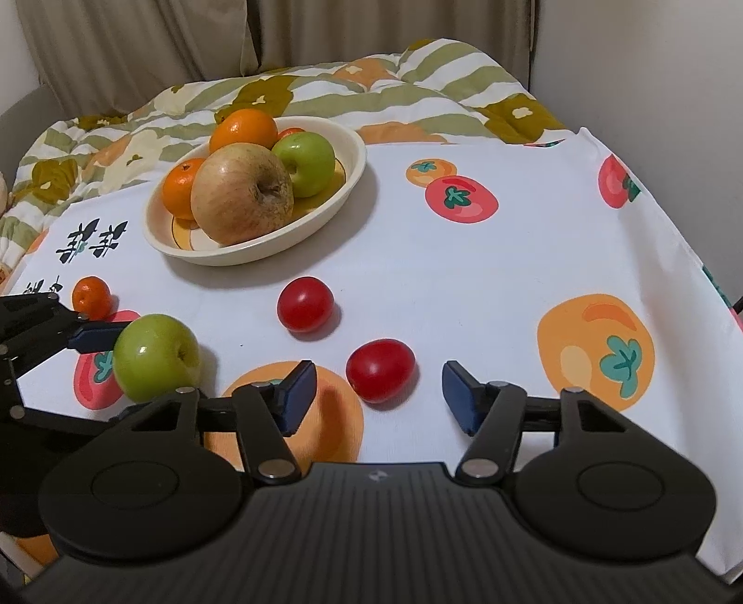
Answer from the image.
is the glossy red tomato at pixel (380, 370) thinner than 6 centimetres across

Yes.

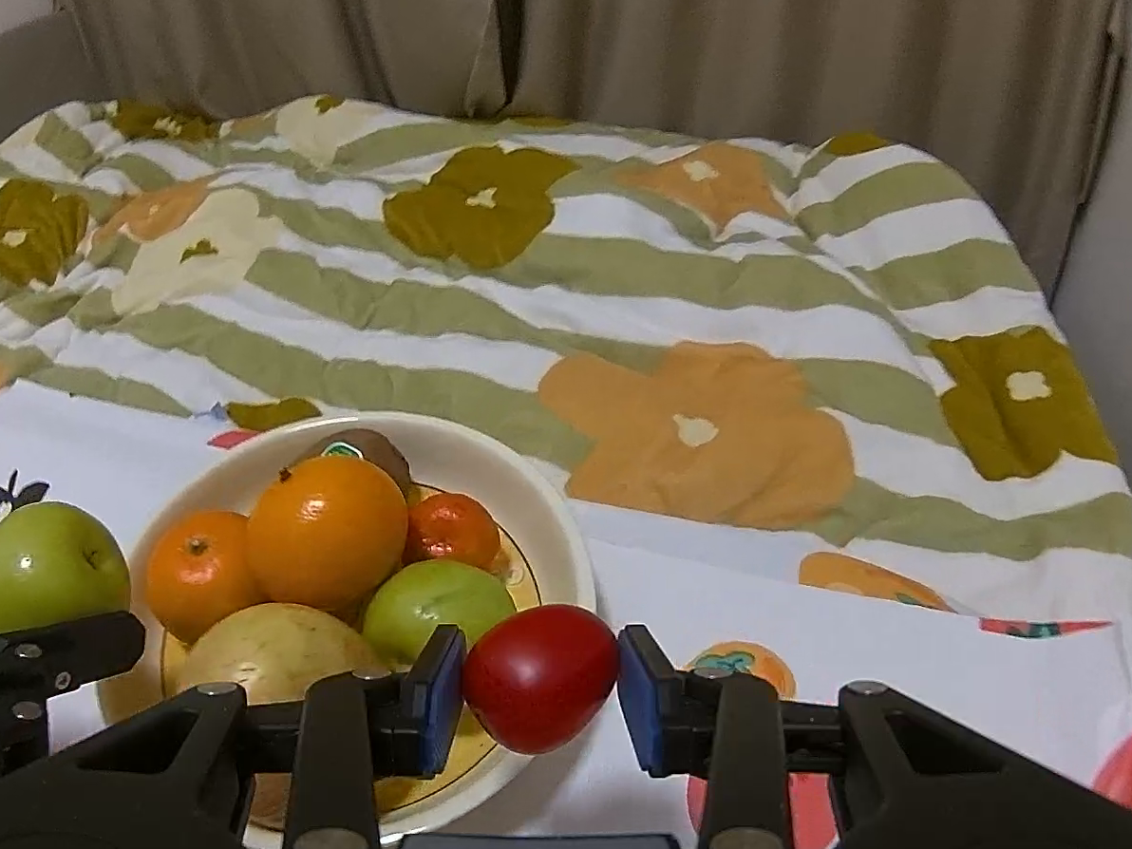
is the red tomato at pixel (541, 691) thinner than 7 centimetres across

Yes.

